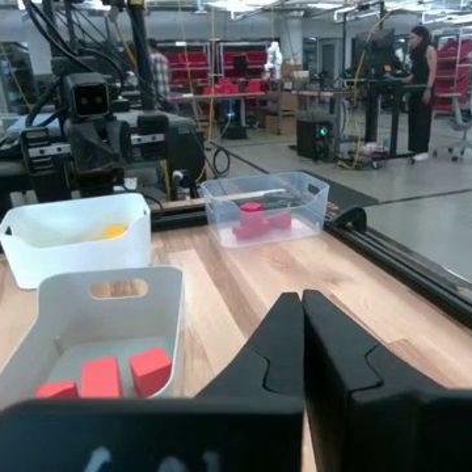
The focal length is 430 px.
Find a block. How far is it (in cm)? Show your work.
Pixel: (101, 386)
Endpoints: (81, 377), (119, 377)
Size in pixels = 119 - 81 = 38 px
Actual size ≈ 3.2 cm
Depth = focal length × actual size / size in pixels = 430 × 3.2 / 38 = 36.2 cm
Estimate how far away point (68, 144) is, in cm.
53.6
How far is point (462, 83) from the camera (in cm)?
481.5
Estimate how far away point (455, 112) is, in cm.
477.0
